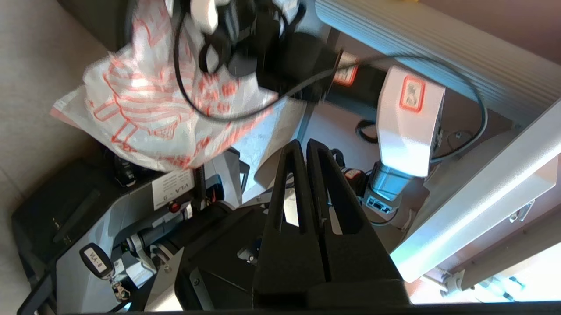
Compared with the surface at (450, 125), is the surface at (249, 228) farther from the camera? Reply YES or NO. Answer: NO
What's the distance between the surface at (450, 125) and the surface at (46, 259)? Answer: I get 115 centimetres.
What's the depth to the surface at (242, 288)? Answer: 40 centimetres from the camera.
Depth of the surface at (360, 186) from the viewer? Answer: Estimated at 65 centimetres.
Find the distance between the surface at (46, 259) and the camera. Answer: Roughly 46 centimetres from the viewpoint.
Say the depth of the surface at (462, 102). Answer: It's roughly 95 centimetres from the lens.
